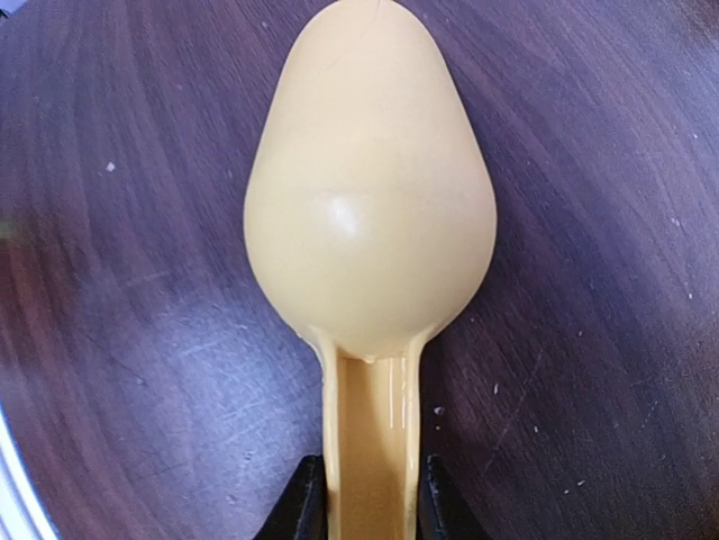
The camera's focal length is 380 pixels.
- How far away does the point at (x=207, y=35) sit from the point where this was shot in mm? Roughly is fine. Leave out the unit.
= 128
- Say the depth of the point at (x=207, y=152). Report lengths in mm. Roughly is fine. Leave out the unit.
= 119
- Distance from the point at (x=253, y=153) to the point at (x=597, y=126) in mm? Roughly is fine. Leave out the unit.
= 125
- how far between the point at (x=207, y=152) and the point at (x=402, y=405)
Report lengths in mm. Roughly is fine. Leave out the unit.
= 102
